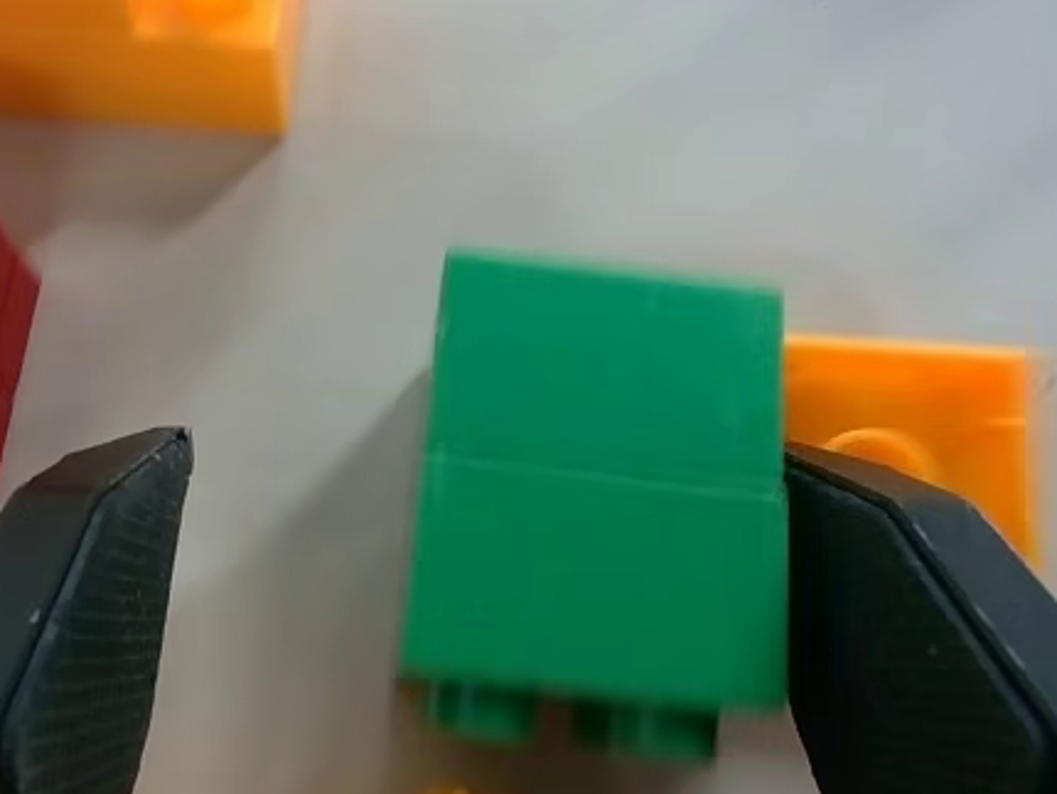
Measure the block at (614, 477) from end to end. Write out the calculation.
Real size ≈ 4.4 cm
Endpoints: (585, 743), (637, 274)
Size in the image = √((637 − 585)² + (743 − 274)²) = 472 px
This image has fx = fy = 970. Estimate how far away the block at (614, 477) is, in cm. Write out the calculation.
Depth = focal length × real size ÷ size in the image = 970 × 4.4 ÷ 472 = 9.0 cm
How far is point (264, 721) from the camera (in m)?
0.101
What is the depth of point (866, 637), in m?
0.078
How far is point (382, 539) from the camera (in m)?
0.107
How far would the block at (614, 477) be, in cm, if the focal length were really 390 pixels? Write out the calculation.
Depth = focal length × real size ÷ size in the image = 390 × 4.4 ÷ 472 = 3.6 cm
